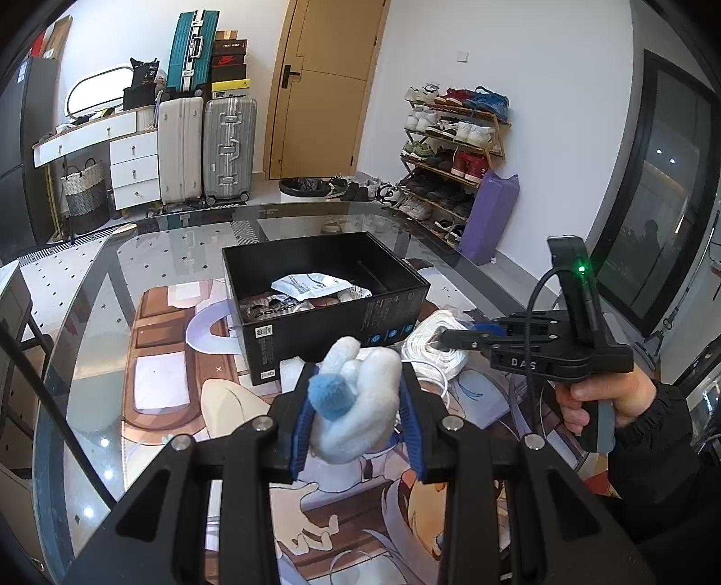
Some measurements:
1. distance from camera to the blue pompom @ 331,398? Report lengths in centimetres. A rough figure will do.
about 8 cm
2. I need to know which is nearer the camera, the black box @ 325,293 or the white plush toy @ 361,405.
the white plush toy
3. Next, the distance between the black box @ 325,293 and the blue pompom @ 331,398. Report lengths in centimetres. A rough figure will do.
about 18 cm
